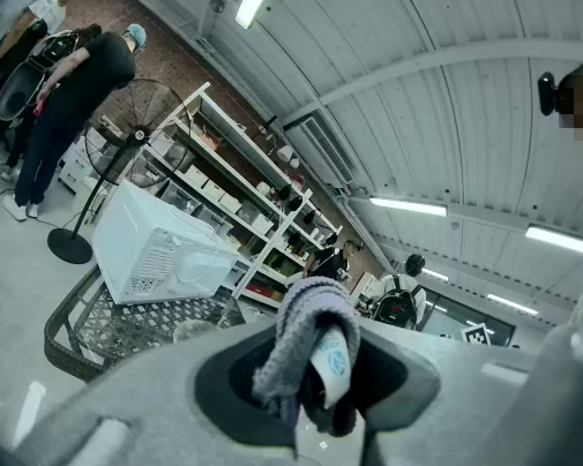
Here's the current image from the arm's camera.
The point at (247, 246) — depth? A rough figure will do.
It's roughly 10 ft from the lens.
The point at (274, 87): more than 5 ft from the lens or not? Write 1 for yes and 0 for no.
1
So how far away from us is the point at (318, 177) in this picture? A rough figure will do.
Roughly 11 ft from the viewpoint.
